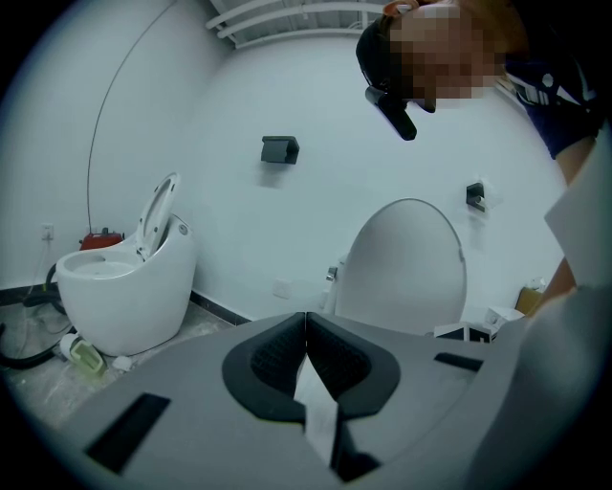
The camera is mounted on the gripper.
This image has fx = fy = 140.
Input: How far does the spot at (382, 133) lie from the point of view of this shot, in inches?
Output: 24.7 inches
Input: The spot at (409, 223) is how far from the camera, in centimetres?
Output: 35.3 centimetres
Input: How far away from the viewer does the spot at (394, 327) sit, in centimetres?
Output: 32.5 centimetres
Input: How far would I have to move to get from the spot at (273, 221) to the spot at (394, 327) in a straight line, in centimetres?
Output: 69.8 centimetres
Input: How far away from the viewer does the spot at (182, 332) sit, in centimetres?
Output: 60.9 centimetres
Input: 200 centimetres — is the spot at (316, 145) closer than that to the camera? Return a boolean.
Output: true
